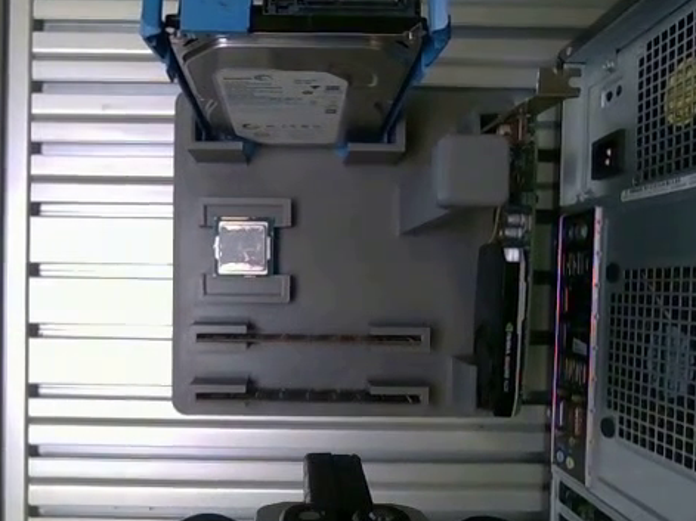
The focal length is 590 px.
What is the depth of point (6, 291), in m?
0.38
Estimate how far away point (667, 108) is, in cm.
28.7
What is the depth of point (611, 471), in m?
0.30
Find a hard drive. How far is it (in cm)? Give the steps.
Position in the image: (282, 71)
Edges: (164, 60), (424, 70)
Span in pixels = sqrt((424 - 164)^2 + (70 - 60)^2) = 260 px
Physical span: about 11.0 cm
Depth = focal length * physical span / span in pixels = 590 * 11.0 / 260 = 25.0 cm
